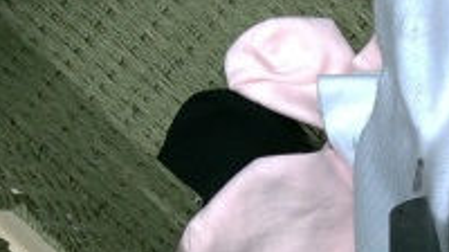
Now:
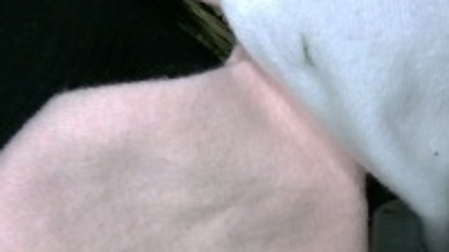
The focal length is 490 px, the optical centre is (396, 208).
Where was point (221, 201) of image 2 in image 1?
[312, 207]
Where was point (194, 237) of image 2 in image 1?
[298, 223]
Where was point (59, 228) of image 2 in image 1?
[245, 213]
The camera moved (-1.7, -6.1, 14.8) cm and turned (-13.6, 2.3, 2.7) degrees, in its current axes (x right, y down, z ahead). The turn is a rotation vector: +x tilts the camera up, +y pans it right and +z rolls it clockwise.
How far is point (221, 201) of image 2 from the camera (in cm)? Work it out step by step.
Same point in image 1: (312, 207)
Lens distortion: small
Corrected for the turn = (312, 207) rotated by (13.6, -2.3, -2.7) degrees = (286, 93)
Disparity in y = 93 - 201 = -108 px
Pixels from centre = 93 - 208 = -115 px
Depth = (focal length · move down - pixels from centre · move ahead) / disparity = (490 · (-6.1) - (-115) · 14.8) / (-108) = (-2989 - (-1702)) / (-108) = -1287 / (-108) = 11.9 cm
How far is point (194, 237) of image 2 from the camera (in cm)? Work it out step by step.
Same point in image 1: (298, 223)
Lens distortion: small
Corrected for the turn = (298, 223) rotated by (13.6, -2.3, -2.7) degrees = (273, 110)
Disparity in y = 110 - 237 = -127 px
Pixels from centre = 110 - 208 = -98 px
Depth = (focal length · move down - pixels from centre · move ahead) / disparity = (490 · (-6.1) - (-98) · 14.8) / (-127) = (-2989 - (-1450.4)) / (-127) = -1538.6 / (-127) = 12.1 cm
